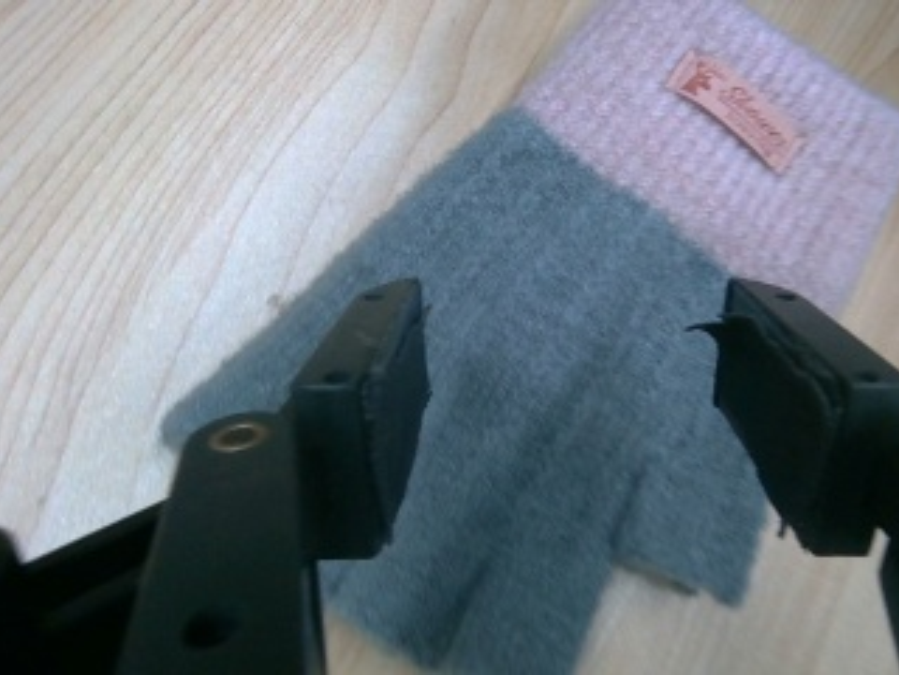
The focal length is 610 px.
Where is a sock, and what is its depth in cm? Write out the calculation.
Position in the image: (571, 234)
Opposite edges: (435, 172), (760, 518)
Size in pixels = sqrt((760 - 435)**2 + (518 - 172)**2) = 475 px
True size ~ 11.1 cm
Depth = focal length * true size / size in pixels = 610 * 11.1 / 475 = 14.3 cm
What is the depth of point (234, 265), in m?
0.143
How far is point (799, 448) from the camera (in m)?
0.077
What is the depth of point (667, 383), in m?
0.141
